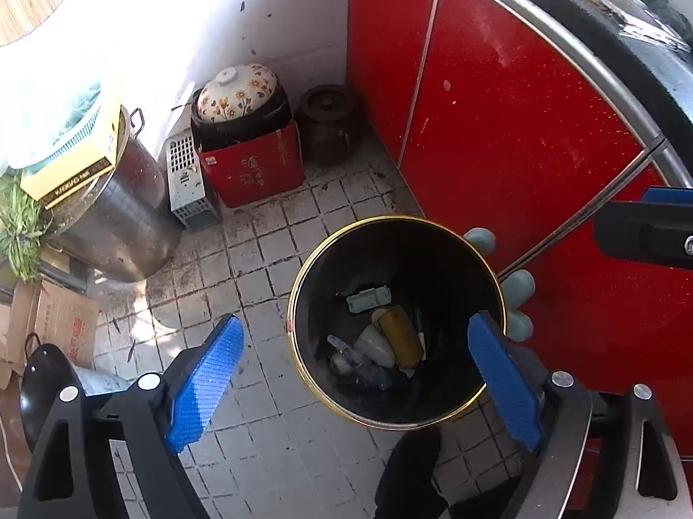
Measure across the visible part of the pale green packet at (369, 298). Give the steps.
Physical size ≈ 7.9 cm
Opposite edges: (348, 305), (390, 293)
Apparent size = √((390 − 348)² + (305 − 293)²) = 44 px
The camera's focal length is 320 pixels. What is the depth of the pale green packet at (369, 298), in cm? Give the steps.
Depth = focal length × physical size / apparent size = 320 × 7.9 / 44 = 57.5 cm
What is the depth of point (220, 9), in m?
0.613
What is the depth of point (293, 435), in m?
0.680
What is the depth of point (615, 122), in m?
0.225
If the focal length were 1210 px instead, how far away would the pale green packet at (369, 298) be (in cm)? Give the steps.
Depth = focal length × physical size / apparent size = 1210 × 7.9 / 44 = 217.2 cm
